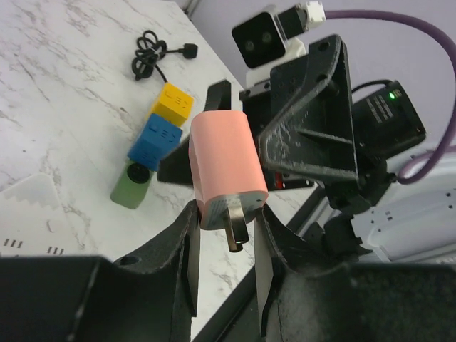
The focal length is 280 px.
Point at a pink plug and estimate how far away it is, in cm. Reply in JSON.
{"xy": [230, 187], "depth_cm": 10.9}
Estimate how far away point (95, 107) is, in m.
0.492
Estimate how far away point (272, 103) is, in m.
0.225
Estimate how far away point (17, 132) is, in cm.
39.5
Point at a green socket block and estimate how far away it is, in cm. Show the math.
Pixel: (130, 189)
Opposite edges: (122, 205), (142, 166)
Size in pixels = √((142 - 122)² + (205 - 166)²) = 44 px
Real size ≈ 6.9 cm
Depth = focal length · real size / size in pixels = 280 · 6.9 / 44 = 43.9 cm
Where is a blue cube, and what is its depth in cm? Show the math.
Pixel: (159, 138)
Opposite edges: (143, 165), (169, 121)
Size in pixels = √((169 - 143)² + (165 - 121)²) = 51 px
Real size ≈ 8.1 cm
Depth = focal length · real size / size in pixels = 280 · 8.1 / 51 = 44.5 cm
